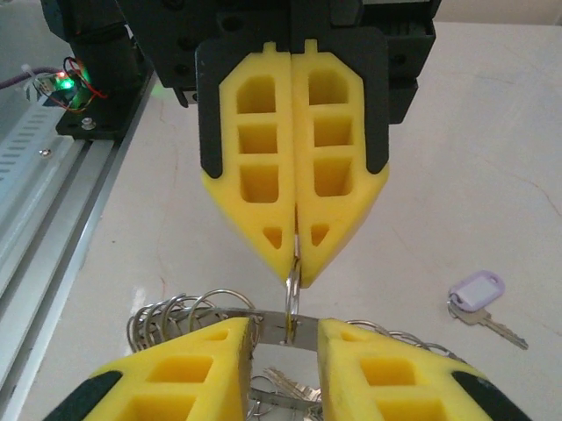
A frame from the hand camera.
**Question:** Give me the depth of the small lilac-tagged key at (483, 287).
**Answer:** Approx. 26 centimetres

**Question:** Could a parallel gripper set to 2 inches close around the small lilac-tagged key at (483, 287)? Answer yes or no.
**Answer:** Yes

